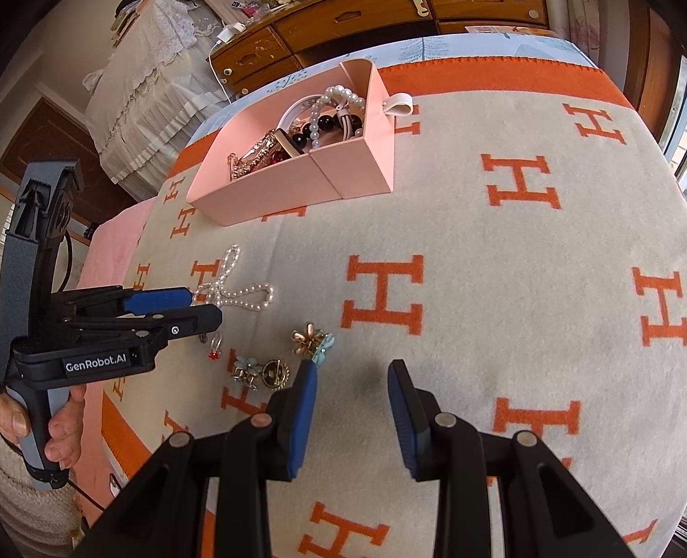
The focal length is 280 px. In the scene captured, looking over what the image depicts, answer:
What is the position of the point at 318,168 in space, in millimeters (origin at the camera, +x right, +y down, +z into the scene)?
(-16, -69, 163)

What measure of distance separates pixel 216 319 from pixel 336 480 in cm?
12.6

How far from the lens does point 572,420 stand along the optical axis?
0.273ft

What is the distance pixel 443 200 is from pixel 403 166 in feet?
0.140

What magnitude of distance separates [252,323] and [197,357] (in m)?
0.068

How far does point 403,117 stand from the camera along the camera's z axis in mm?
200

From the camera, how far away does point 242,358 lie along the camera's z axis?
0.167 m

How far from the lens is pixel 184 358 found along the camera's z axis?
0.210 metres

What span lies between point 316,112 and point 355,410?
21.5cm

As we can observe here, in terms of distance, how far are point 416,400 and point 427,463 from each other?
0.023 m

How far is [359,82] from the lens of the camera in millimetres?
210

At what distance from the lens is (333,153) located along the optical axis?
0.486ft

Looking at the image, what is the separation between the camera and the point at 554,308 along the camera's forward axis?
0.108m

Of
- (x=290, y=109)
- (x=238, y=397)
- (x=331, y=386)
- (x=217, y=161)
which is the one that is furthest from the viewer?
(x=217, y=161)

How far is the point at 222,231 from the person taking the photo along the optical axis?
24.6cm

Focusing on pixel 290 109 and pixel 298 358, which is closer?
pixel 298 358

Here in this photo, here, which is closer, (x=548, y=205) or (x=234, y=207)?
(x=548, y=205)

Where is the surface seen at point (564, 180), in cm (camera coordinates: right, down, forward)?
(13.7, -6.5, 12.4)

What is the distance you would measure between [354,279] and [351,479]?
114mm

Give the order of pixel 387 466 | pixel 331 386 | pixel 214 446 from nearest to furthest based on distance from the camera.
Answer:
pixel 214 446 → pixel 387 466 → pixel 331 386

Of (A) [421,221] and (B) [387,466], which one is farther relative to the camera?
(A) [421,221]

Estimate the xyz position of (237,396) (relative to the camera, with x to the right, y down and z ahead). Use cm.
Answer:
(-7.4, 8.1, 16.9)

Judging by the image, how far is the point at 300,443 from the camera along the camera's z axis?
72 mm
